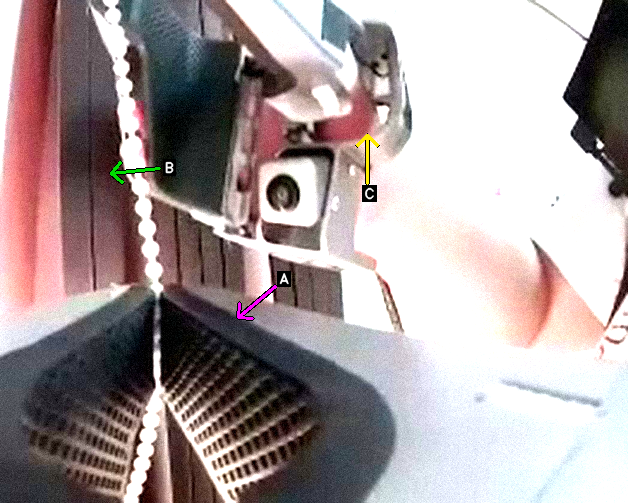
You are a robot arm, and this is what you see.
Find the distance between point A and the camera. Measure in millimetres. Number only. 78
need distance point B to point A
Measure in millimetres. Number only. 278
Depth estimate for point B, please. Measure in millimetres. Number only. 289
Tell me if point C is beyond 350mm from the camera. No
